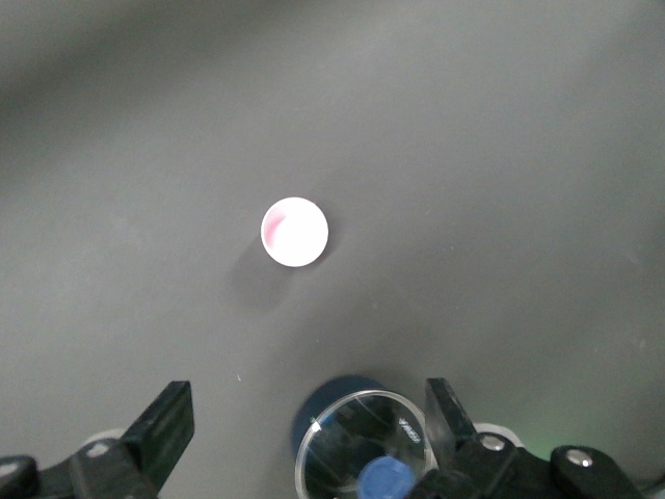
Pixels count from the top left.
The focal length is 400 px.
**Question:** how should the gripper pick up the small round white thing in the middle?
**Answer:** center the open fingers over it, lower straight down and close gently on its sides so it doesn't tip or get squashed.

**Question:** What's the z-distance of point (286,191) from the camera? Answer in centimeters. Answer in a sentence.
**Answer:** Point (286,191) lies at roughly 53.1 cm from the camera.

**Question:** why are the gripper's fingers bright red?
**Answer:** they aren't red, the gripper's fingers are black.

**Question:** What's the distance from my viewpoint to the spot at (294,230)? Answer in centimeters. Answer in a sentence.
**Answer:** From the lens, the spot at (294,230) is about 50.1 cm away.

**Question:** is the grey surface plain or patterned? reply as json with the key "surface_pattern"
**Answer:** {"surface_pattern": "plain"}

